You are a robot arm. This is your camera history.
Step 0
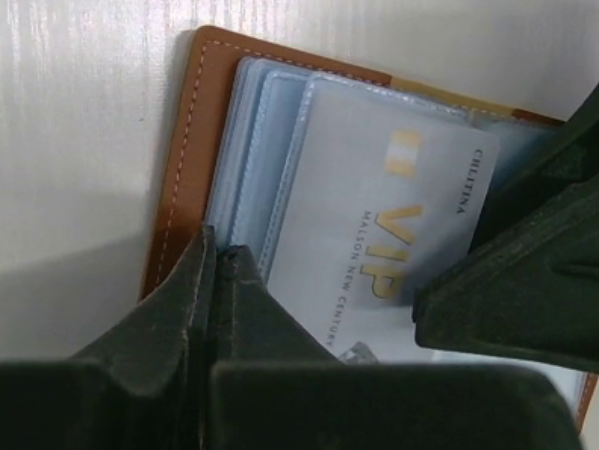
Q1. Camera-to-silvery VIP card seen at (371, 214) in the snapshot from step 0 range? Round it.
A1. 0.16 meters

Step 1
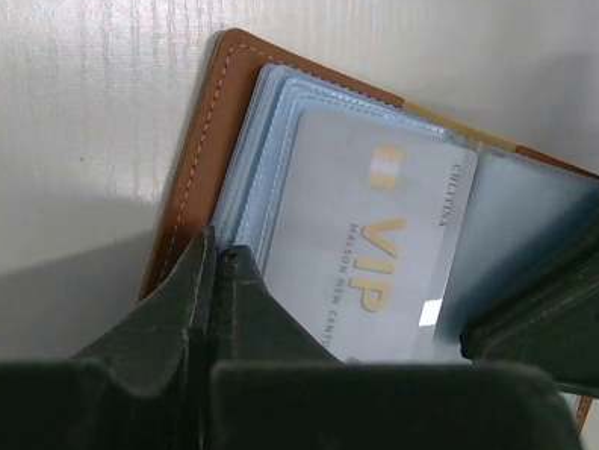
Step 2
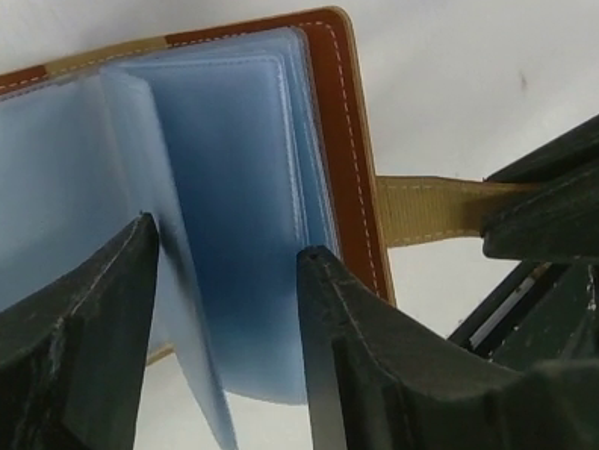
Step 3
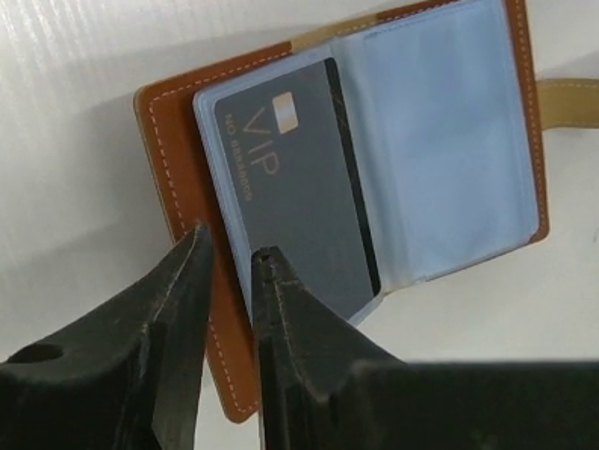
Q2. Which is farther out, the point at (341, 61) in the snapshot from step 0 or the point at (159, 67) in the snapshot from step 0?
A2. the point at (341, 61) in the snapshot from step 0

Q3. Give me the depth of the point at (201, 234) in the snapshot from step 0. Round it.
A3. 0.15 meters

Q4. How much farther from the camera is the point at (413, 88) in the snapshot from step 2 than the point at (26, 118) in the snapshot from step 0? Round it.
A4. 0.12 meters

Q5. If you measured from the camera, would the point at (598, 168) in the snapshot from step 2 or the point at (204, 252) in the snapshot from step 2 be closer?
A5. the point at (598, 168) in the snapshot from step 2

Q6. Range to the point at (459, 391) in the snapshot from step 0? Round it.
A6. 0.03 meters

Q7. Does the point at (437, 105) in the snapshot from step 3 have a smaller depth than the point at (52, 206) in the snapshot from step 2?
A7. no

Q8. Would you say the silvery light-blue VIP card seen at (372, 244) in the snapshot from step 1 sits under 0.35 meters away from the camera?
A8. yes

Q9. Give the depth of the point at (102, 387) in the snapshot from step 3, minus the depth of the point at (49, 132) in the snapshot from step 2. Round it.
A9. -0.09 meters

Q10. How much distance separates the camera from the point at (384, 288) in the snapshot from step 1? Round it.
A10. 0.17 meters

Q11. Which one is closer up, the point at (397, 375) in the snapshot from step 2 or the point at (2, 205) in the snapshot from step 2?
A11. the point at (397, 375) in the snapshot from step 2

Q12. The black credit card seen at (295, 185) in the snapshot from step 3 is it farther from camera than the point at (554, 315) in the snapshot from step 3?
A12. no

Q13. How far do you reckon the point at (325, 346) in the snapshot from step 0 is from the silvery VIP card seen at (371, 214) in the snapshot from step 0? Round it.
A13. 0.04 meters

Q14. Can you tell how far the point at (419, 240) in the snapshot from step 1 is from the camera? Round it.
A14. 0.17 meters

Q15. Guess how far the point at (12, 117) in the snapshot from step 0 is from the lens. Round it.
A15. 0.13 meters

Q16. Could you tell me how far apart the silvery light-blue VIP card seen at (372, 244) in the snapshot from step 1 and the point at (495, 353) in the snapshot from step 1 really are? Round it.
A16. 0.05 meters

